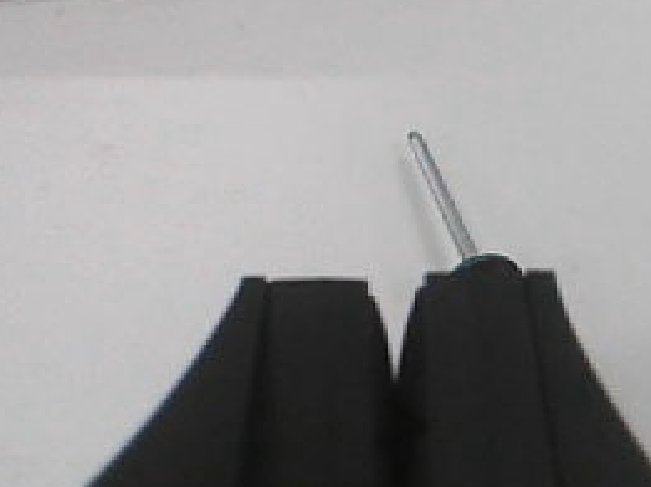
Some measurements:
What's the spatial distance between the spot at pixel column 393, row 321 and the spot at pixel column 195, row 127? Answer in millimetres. 156 millimetres.
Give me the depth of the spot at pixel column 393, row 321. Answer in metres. 0.425 metres.
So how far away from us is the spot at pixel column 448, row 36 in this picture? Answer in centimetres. 56.6 centimetres.
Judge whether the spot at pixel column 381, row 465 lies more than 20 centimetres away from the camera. Nope.
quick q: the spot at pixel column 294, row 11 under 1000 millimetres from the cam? Yep.
